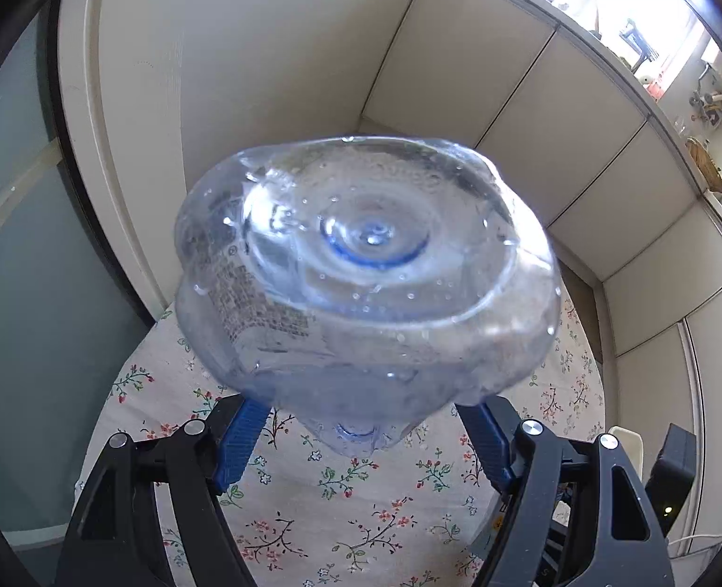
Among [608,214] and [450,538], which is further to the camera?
[608,214]

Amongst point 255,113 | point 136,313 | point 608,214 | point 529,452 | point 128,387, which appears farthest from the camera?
point 608,214

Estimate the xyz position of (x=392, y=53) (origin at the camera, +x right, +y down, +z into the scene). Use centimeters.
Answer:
(9.3, -74.4, 66.8)

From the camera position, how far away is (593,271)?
92.3cm

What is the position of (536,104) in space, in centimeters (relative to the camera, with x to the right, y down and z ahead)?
(52.0, -56.8, 61.0)

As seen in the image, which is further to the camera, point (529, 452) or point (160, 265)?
point (160, 265)

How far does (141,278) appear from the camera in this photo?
0.604 ft

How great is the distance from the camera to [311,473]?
0.648 ft

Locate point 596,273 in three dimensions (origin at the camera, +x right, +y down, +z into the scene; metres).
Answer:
(0.988, -0.087, 0.921)

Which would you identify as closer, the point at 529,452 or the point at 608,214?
the point at 529,452

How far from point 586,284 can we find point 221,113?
1.394 meters

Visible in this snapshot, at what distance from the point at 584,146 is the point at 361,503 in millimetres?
1043

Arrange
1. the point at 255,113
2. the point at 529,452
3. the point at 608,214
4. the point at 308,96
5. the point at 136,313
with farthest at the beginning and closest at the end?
the point at 608,214 > the point at 308,96 > the point at 255,113 > the point at 136,313 > the point at 529,452

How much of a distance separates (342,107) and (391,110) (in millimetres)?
223

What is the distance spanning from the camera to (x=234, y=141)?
383 mm

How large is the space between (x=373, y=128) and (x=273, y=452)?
1.022 m

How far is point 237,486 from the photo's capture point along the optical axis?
0.173m

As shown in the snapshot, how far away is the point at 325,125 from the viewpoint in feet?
2.216

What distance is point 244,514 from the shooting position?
16.2 centimetres

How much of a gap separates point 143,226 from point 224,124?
26.6cm

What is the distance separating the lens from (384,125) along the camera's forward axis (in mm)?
887

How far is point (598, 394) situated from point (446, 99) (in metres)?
0.877

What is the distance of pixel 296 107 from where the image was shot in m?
0.487
